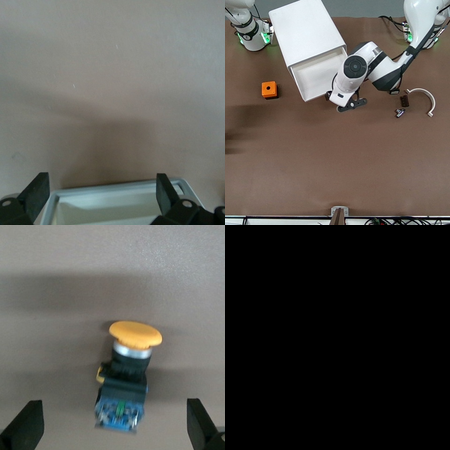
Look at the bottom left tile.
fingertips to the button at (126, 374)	0.023 meters
